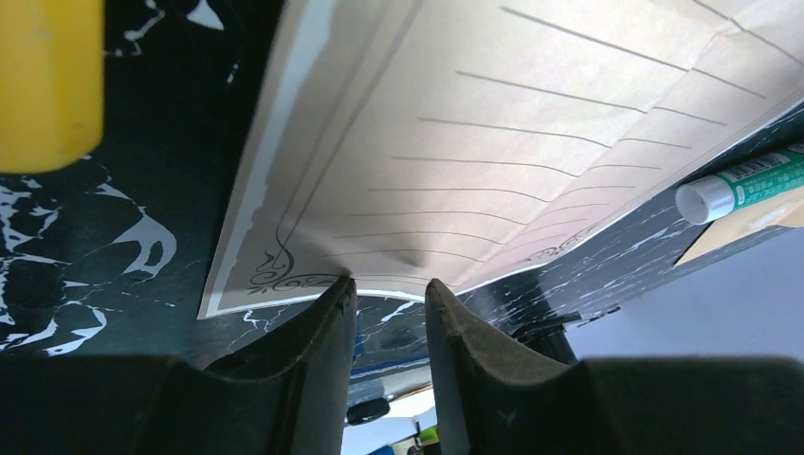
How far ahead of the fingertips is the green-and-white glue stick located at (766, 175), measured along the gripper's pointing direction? About 4.7 cm.
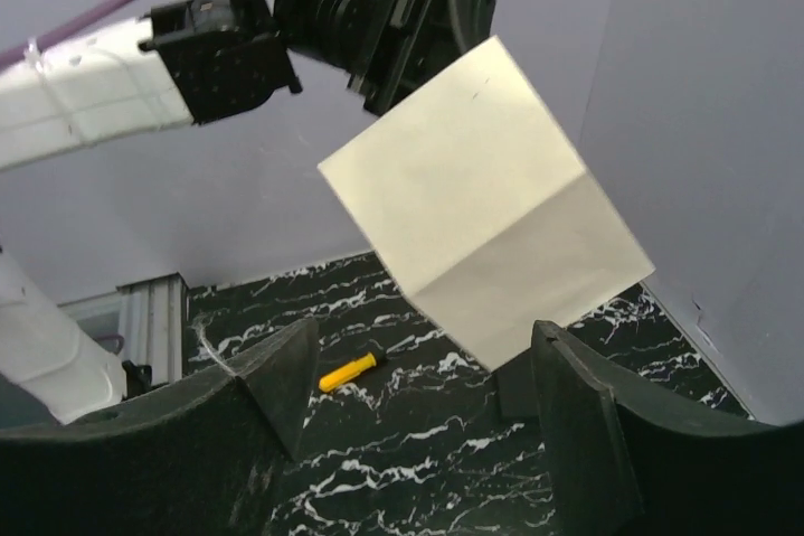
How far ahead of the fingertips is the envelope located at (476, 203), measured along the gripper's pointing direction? About 12.1 cm.
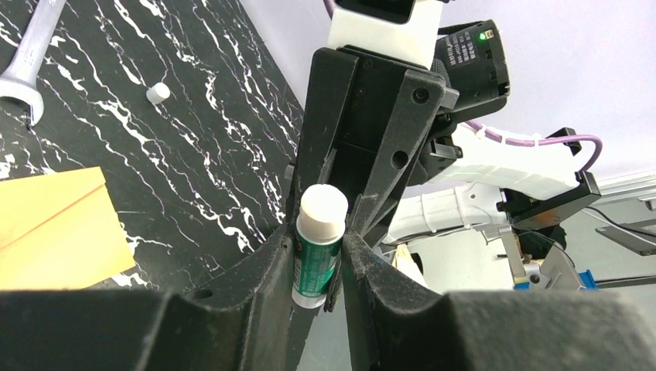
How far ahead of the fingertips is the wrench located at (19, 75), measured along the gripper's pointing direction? About 19.0 cm.
